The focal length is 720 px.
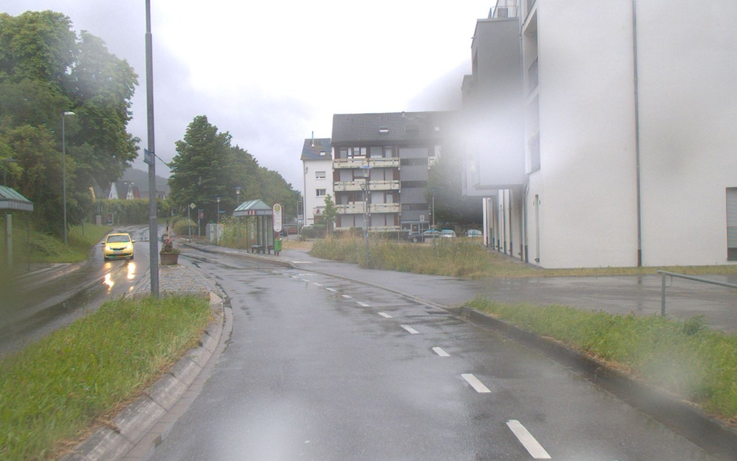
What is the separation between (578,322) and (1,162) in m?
33.3

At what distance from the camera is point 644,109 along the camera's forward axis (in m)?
25.0

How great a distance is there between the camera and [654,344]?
307 inches

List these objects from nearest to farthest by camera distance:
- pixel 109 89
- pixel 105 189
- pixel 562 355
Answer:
pixel 562 355 → pixel 109 89 → pixel 105 189

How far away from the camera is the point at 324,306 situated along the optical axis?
1486cm

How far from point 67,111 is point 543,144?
32.9 meters

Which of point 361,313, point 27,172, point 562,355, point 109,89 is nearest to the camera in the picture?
point 562,355

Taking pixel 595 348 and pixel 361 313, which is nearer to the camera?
pixel 595 348

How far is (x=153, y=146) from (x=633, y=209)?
18.2m

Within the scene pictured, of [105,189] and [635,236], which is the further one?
[105,189]

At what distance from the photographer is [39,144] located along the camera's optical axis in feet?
141

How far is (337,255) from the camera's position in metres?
37.5

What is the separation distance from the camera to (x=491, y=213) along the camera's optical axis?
50.5 meters

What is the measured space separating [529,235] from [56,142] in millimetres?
30498

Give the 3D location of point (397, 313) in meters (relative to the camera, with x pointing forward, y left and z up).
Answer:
(13.27, -0.54, -1.46)

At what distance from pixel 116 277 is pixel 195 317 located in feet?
111

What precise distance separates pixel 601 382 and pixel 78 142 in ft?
169

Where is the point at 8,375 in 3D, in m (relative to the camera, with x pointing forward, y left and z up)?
(6.11, 3.03, -1.16)

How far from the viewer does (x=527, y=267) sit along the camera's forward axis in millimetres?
26359

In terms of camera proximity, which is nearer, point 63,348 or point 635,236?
point 63,348

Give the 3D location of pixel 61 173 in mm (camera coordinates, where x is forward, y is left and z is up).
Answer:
(42615, 18081, 3206)

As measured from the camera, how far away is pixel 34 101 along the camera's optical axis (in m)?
44.8

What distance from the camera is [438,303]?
14.9 meters
